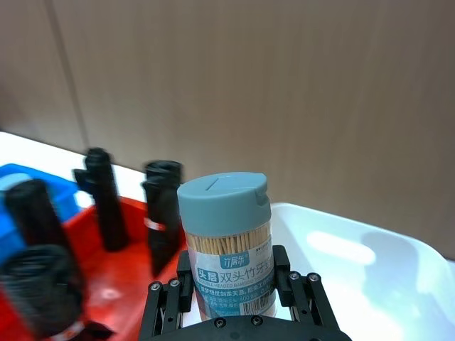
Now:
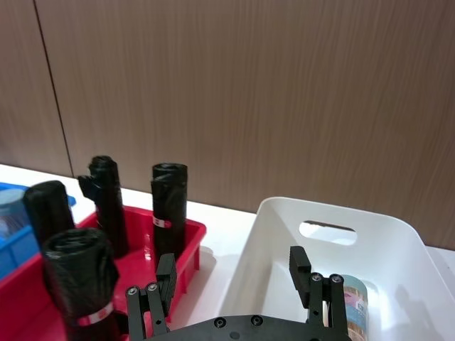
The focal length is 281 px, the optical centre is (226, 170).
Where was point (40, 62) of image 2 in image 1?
[52, 37]
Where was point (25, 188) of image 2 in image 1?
[34, 171]
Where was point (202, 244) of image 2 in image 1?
hidden
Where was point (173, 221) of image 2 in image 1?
[166, 223]
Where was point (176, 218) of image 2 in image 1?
[169, 221]
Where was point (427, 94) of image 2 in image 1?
out of view
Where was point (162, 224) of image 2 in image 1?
[154, 226]
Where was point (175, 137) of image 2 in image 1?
[186, 123]
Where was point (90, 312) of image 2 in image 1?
[54, 333]
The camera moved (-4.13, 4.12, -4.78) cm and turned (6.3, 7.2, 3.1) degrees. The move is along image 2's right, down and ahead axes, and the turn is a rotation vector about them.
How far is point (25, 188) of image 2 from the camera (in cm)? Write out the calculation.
Same point in image 1: (34, 171)
Lens distortion: small
Corrected for the turn = (34, 171) rotated by (-6.3, -7.2, -3.1) degrees = (-24, 216)
Shift in x = -24 - 25 = -49 px
Pixels from centre = -24 - 226 = -250 px
Depth = (focal length · move right - pixels from centre · move ahead) / shift = (281 · (-4.13) - (-250) · (-4.78)) / (-49) = (-1160.53 - 1195) / (-49) = -2355.53 / (-49) = 48.1 cm
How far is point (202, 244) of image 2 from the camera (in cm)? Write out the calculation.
Same point in image 1: hidden, so can't triangulate
Depth ≈ 48.5 cm
